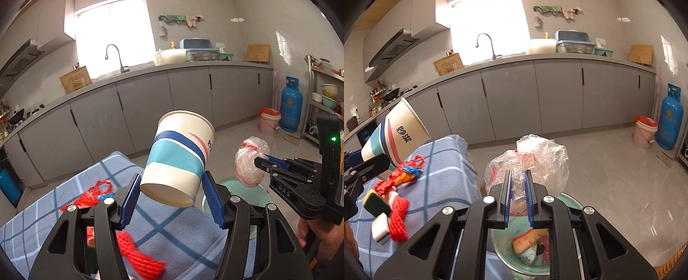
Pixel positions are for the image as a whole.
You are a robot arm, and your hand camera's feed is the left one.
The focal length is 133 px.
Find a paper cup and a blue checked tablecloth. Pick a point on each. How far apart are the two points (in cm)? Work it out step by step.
Paper cup: at (180, 155), depth ~ 11.1 cm
Blue checked tablecloth: at (172, 234), depth ~ 18.7 cm
Gap across the image ~ 14.9 cm
Depth gap = 18.7 - 11.1 = 7.6 cm
Total distance = sqrt(gap across the image**2 + depth gap**2) = sqrt(14.9**2 + 7.6**2) = 16.7 cm
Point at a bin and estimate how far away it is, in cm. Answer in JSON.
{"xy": [264, 194], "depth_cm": 31.7}
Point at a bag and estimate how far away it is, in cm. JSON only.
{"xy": [249, 161], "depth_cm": 19.8}
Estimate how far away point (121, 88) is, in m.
0.93
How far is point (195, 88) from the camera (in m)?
1.12
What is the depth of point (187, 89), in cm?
110.3
